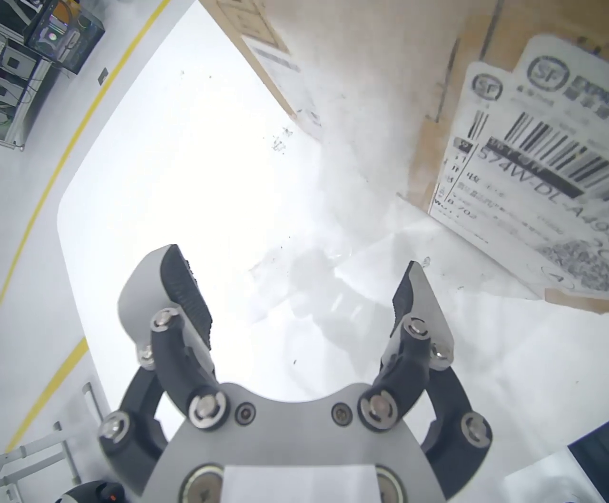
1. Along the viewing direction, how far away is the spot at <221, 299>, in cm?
The depth is 23.5 cm.
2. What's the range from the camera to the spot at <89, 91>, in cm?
160.9 cm.
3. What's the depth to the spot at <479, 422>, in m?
It's 0.067 m away.
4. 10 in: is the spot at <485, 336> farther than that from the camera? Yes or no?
No
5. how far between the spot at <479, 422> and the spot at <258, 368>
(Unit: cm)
Estimated: 18.3 cm.
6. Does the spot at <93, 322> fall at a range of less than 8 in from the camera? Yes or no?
No
